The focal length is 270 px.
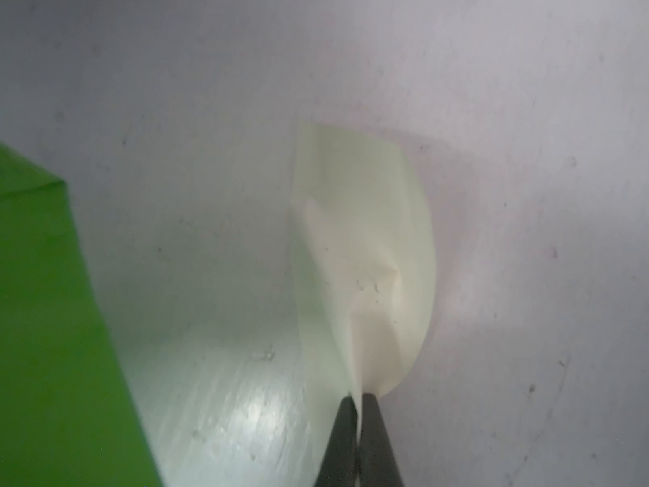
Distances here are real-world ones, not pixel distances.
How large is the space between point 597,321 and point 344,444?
3.95 inches

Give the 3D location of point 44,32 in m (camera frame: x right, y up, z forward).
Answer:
(-0.119, 0.083, 0.125)

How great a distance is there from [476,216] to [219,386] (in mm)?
113

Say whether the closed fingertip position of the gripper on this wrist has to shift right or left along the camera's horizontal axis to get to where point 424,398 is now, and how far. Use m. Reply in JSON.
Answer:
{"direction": "right", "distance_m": 0.026}

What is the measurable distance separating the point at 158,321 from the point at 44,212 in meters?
0.061

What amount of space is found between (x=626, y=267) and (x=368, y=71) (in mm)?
121

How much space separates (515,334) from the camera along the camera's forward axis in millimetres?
95

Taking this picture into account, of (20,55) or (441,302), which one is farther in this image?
(20,55)

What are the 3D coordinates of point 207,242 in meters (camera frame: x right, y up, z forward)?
(-0.045, 0.000, 0.108)

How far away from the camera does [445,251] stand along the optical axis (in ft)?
0.331

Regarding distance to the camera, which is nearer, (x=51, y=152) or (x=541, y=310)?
(x=541, y=310)

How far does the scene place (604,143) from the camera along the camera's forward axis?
0.101 m

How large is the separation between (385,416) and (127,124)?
147mm

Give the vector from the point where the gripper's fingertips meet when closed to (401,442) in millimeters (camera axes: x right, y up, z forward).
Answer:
(17, -12, 1)

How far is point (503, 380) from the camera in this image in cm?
9.3

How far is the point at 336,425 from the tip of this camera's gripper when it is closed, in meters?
0.019

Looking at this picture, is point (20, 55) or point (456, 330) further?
point (20, 55)

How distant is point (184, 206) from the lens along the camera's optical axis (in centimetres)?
11.1

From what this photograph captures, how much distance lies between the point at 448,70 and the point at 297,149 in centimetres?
6.9

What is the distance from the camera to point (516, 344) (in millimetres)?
94

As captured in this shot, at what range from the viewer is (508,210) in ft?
0.332

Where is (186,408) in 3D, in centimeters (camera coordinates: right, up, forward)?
(-5.0, -5.6, 10.0)

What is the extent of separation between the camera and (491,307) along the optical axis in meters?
0.097

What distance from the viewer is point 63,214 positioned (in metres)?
0.113
